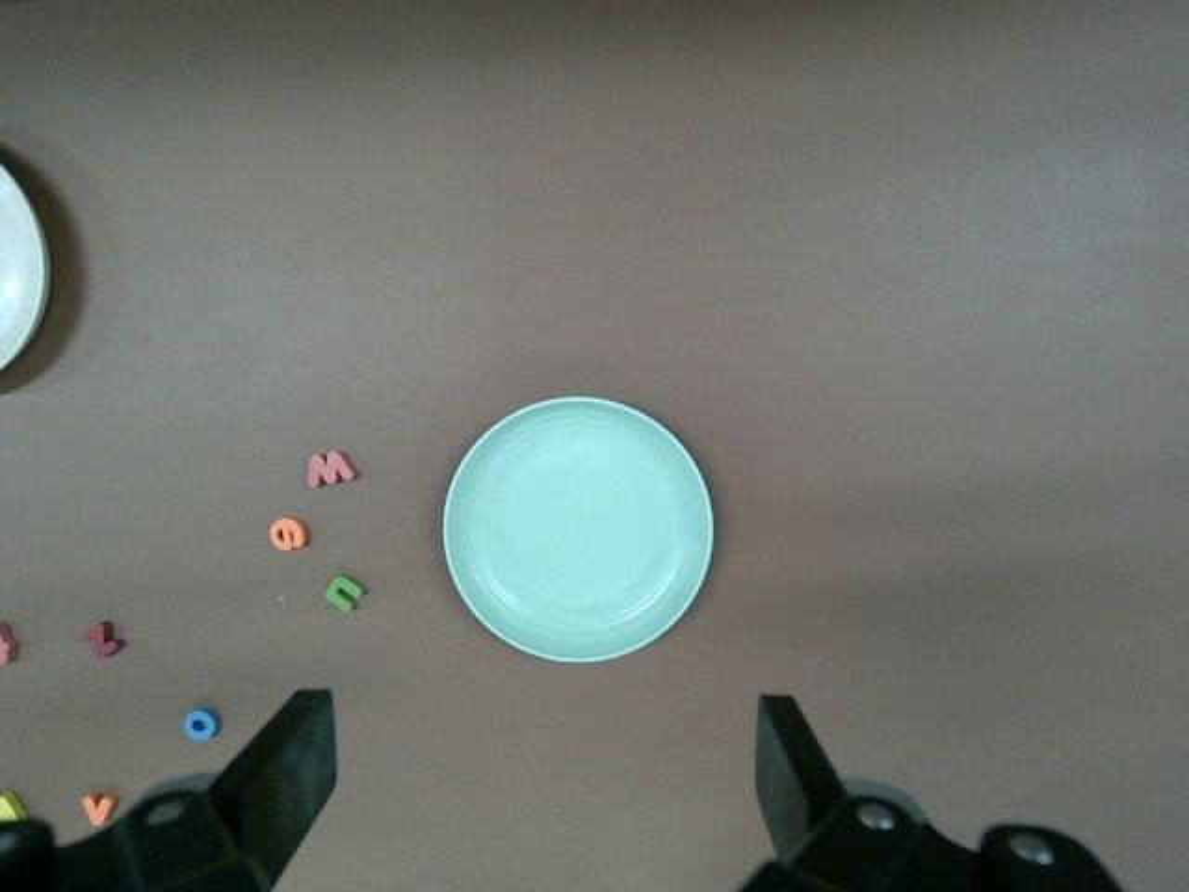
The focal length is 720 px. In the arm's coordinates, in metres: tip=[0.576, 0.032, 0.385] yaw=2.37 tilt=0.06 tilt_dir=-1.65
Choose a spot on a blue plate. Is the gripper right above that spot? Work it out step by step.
Blue plate: pixel (580, 521)
Going straight down, the gripper lands at: (598, 491)
Error right in the picture: about -0.014 m
Error up in the picture: about -0.023 m
Picture right, in the arm's axes = (cos(yaw), sin(yaw)) = (cos(2.37), sin(2.37)) = (-0.717, 0.697)
Picture up, in the arm's axes = (-sin(yaw), cos(yaw)) = (-0.697, -0.717)
Move = error right * picture right + error up * picture up = -0.014 * (-0.717, 0.697) + (-0.023) * (-0.697, -0.717) = (0.026, 0.007) m
New position = tip + move = (0.576, 0.032) + (0.026, 0.007) = (0.602, 0.039) m
Length of the move = sqrt(0.026^2 + 0.007^2) = 0.027 m
Lined up (within 0.02 m)? 0.027 >= 0.02, so no
